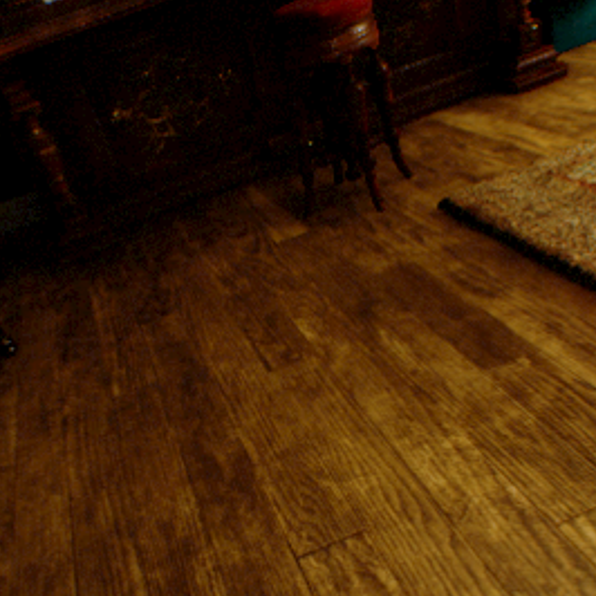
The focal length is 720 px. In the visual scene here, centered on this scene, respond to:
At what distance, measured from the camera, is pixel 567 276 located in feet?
6.91

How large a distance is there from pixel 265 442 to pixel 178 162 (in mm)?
2212

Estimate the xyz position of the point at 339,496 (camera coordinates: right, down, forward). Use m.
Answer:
(0.09, 0.44, 1.52)

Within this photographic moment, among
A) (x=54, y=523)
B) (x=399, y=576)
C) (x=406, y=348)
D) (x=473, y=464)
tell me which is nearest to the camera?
(x=399, y=576)

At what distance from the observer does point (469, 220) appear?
2604 mm

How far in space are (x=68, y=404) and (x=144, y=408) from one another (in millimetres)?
315

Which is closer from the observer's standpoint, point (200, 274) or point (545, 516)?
point (545, 516)

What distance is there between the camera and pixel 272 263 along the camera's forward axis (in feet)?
9.20

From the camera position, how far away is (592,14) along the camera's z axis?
4262 millimetres

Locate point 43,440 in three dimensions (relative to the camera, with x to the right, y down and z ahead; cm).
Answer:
(-76, 43, 207)

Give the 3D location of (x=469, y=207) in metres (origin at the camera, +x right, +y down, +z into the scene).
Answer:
(0.60, -0.29, 2.67)

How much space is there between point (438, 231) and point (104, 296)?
4.42 feet

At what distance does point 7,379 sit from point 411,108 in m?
2.46

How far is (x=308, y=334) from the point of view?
222 centimetres

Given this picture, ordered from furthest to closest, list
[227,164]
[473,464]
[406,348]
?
1. [227,164]
2. [406,348]
3. [473,464]

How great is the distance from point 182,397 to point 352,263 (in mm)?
845

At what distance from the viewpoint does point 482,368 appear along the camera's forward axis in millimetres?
1823

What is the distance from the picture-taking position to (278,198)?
3469mm

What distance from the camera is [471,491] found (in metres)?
1.44

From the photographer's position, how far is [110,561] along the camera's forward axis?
1517 millimetres

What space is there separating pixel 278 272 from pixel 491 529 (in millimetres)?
1542

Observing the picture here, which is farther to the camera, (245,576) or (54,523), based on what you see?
(54,523)

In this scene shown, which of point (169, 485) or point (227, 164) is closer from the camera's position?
point (169, 485)
